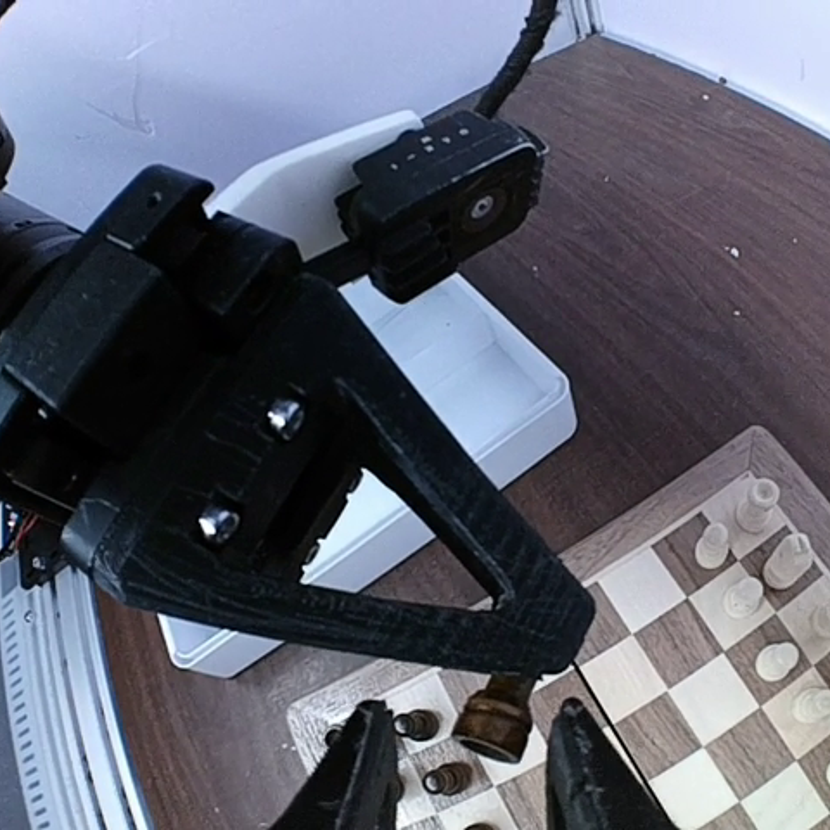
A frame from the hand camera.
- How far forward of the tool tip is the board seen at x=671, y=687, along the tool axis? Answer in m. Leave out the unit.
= 0.095
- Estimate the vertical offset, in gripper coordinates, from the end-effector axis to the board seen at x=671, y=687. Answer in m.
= down: 0.112
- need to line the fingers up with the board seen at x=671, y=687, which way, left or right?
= right
